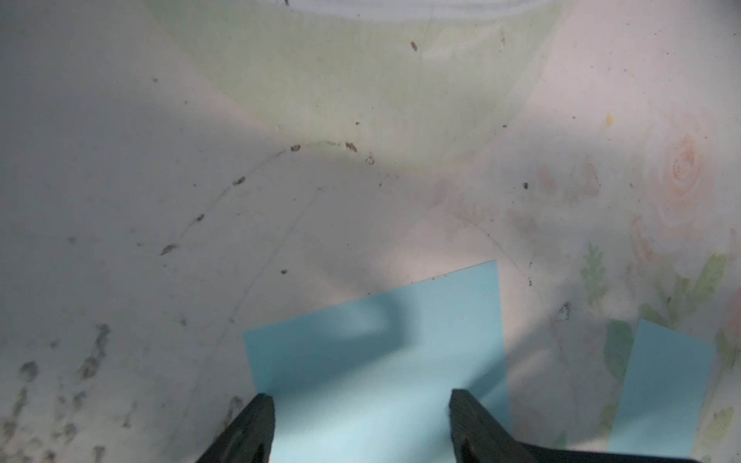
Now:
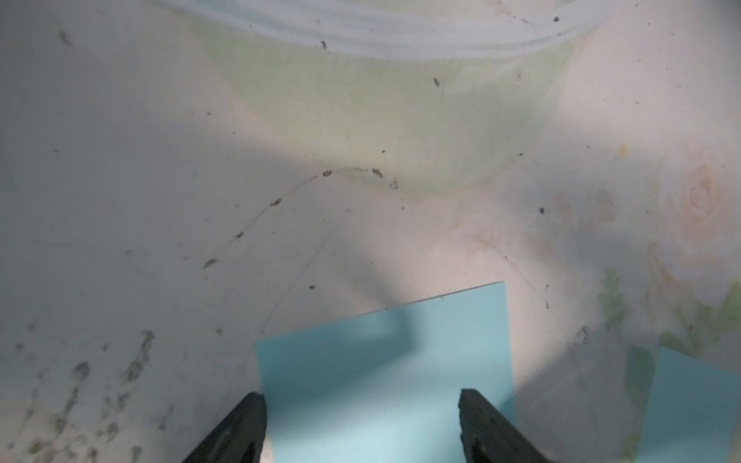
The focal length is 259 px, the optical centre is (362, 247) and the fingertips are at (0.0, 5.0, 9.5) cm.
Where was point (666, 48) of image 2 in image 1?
[656, 11]
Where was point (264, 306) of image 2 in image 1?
[233, 294]
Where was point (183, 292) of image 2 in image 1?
[139, 281]
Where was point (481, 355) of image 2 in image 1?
[469, 338]
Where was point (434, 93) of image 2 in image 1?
[411, 58]
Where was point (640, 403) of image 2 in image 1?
[619, 374]
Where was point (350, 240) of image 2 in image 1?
[324, 221]
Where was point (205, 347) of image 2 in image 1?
[169, 340]
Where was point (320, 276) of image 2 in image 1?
[292, 260]
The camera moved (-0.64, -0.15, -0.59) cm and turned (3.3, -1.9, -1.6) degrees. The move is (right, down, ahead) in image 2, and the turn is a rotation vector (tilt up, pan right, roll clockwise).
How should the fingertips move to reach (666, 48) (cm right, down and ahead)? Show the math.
Same point in image 1: (656, 11)
Lens distortion: small, but non-square pixels can throw off triangulation
Depth ≈ 16.5 cm
Right of the camera ≈ 19.3 cm
Down from the camera ≈ -11.9 cm
From the fingertips = (right, down, depth) − fingertips = (19.3, -11.9, 16.5) − (0.0, 5.0, 9.5) = (19.3, -16.9, 7.0) cm
Would closing now pinch that exact spot? no
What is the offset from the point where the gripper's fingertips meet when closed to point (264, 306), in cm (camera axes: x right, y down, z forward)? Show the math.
Same point in image 1: (233, 294)
Lens distortion: small
Corrected for the turn = (233, 294) rotated by (-3.3, 1.9, 1.6) degrees = (241, 305)
Parallax in x = 241 − 264 = -23 px
Pixels from centre = 241 − 362 = -121 px
Depth = (focal length × move right − pixels from centre × move ahead) / parallax = (259 × (-0.64) − (-121) × (-0.59)) / (-23) = (-165.76 − 71.39) / (-23) = -237.15 / (-23) = 10.3 cm
Right of the camera = (x − centre x) × depth / focal length = (264 − 362) × 10.3 / 259 = -3.9 cm
Down from the camera = (y − centre y) × depth / focal length = (306 − 247) × 10.3 / 259 = 2.3 cm
From the fingertips = (right, down, depth) − fingertips = (-3.9, 2.3, 10.3) − (0.0, 5.0, 9.5) = (-3.9, -2.7, 0.8) cm
Would closing now pinch that exact spot? no
